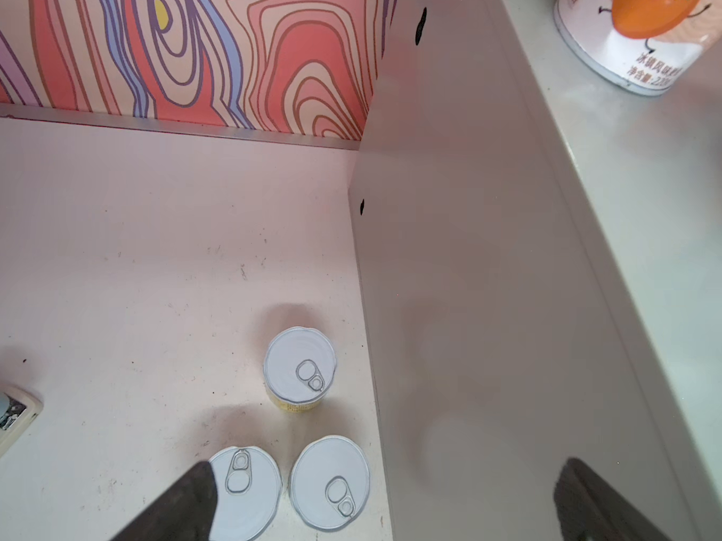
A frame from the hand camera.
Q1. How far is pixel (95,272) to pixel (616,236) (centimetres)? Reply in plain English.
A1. The actual distance between pixel (95,272) and pixel (616,236) is close to 49.8 cm.

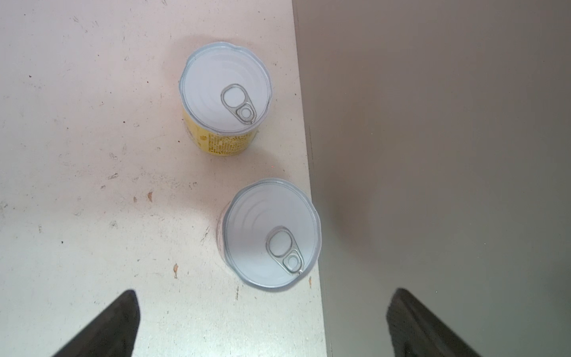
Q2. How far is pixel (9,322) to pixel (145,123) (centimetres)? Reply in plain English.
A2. The actual distance between pixel (9,322) and pixel (145,123) is close to 17.1 cm.

